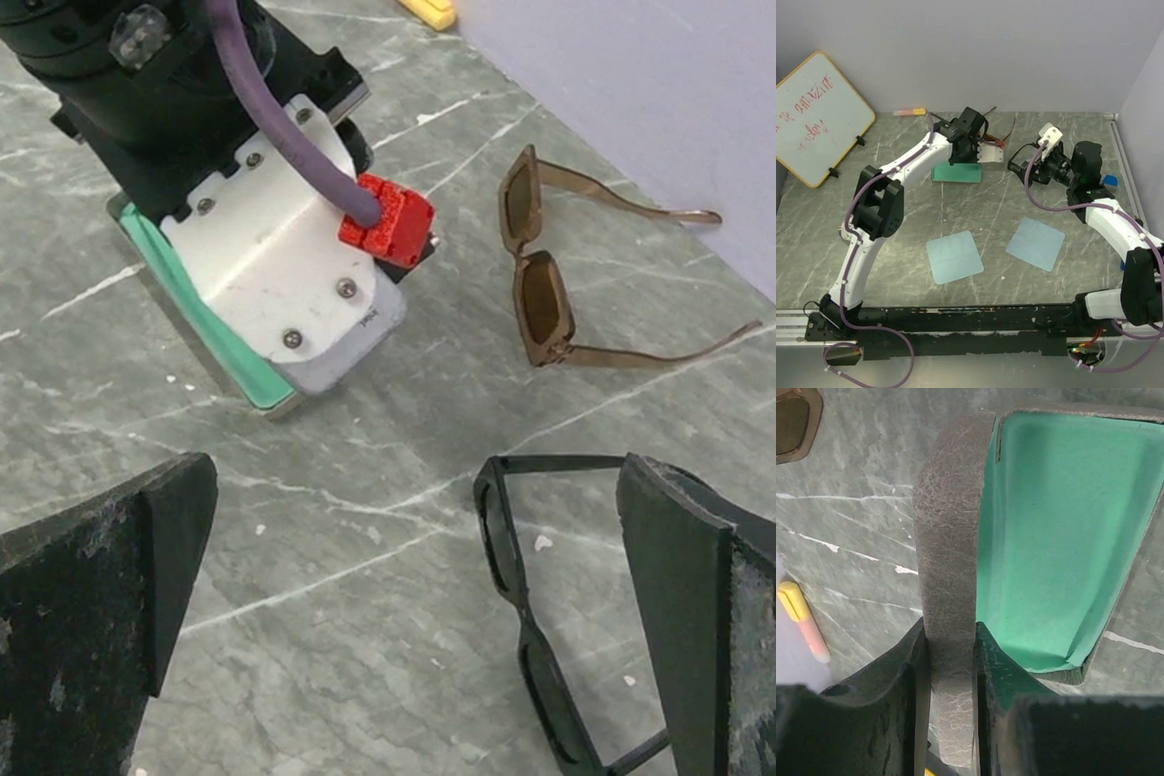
Quick one: the brown sunglasses seen at 537,303 or point 255,306, which is farther out from the camera?
Answer: The brown sunglasses seen at 537,303, it's more distant.
What depth does the camera see the black sunglasses seen at 502,543 at? Use inches.
Answer: Around 13.8 in.
Could you tell me how far apart the black sunglasses seen at 502,543 and point 429,111 really are? Use inches.
Answer: Close to 12.4 in.
